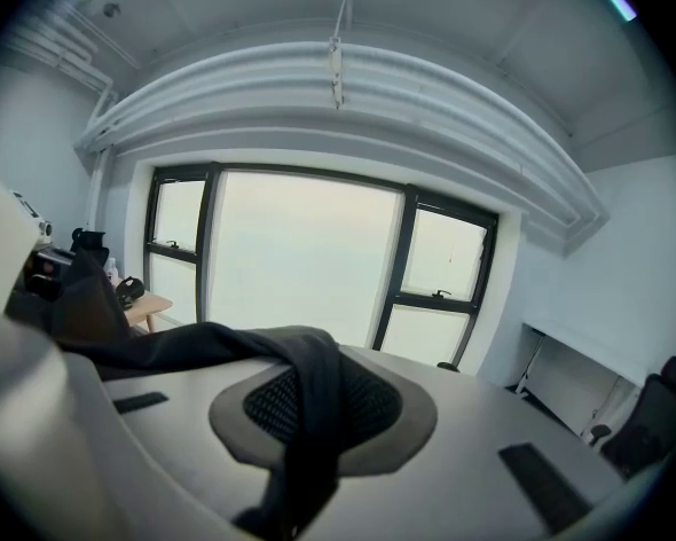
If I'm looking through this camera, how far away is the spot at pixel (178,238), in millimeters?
About 1360 millimeters from the camera.
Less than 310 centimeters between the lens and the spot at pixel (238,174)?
yep
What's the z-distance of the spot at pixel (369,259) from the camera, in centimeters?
Around 139.1 centimeters.
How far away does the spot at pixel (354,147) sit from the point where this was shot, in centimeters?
Maybe 95.4 centimeters.
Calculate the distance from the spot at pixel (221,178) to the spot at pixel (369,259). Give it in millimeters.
Around 1513 millimeters.
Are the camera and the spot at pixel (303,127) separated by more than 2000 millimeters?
nope
